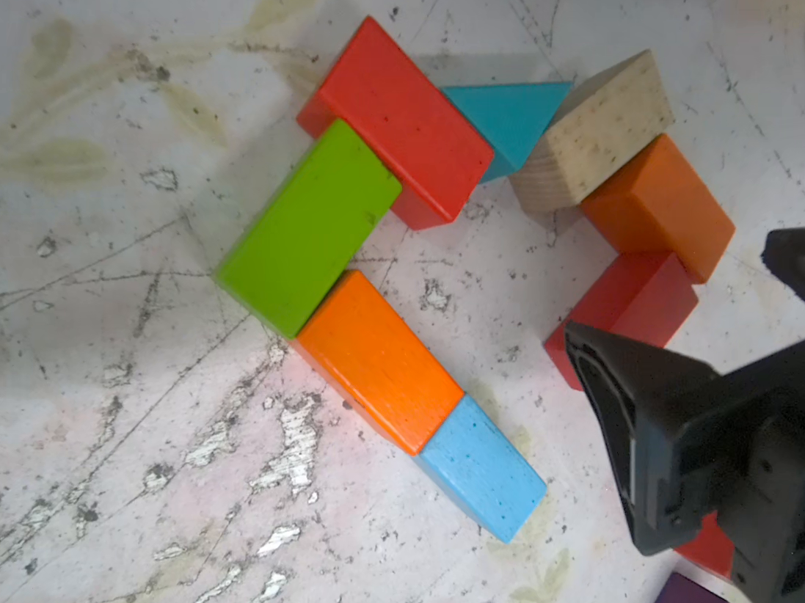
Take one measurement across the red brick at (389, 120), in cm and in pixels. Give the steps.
True size ≈ 5.8 cm
Opposite edges: (332, 68), (470, 194)
Size in pixels = √((470 − 332)² + (194 − 68)²) = 187 px
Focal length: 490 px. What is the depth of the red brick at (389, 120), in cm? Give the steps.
Distance from the camera = focal length × true size / size in pixels = 490 × 5.8 / 187 = 15.2 cm
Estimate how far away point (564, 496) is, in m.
0.242
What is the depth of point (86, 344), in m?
0.161
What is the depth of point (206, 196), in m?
0.169
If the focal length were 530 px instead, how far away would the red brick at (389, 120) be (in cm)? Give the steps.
Distance from the camera = focal length × true size / size in pixels = 530 × 5.8 / 187 = 16.4 cm
